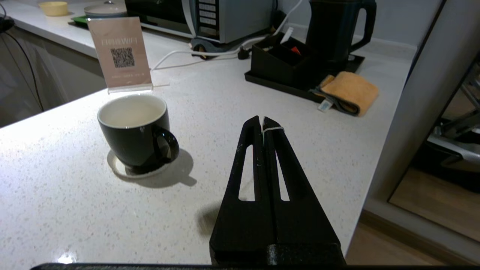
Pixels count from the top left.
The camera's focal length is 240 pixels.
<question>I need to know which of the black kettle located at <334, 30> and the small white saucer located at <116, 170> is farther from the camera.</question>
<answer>The black kettle, by depth.</answer>
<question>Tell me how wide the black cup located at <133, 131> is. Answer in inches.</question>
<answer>My estimate is 3.3 inches.</answer>
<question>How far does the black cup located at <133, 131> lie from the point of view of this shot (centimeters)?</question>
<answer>About 30.9 centimeters from the camera.</answer>
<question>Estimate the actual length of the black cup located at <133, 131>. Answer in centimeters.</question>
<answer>11.8 centimeters.</answer>
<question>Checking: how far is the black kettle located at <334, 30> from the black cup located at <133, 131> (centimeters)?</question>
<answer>~58.7 centimeters</answer>
